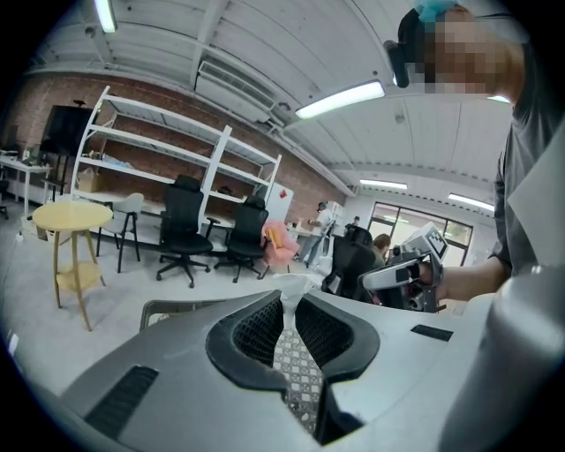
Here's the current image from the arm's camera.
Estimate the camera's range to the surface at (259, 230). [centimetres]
205.9 centimetres.
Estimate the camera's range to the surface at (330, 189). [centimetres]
442.6 centimetres.
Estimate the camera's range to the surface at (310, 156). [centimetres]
290.5 centimetres.
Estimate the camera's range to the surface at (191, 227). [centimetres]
151.0 centimetres.
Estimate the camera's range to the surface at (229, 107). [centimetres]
179.5 centimetres.
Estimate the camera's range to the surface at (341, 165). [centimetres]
344.1 centimetres.
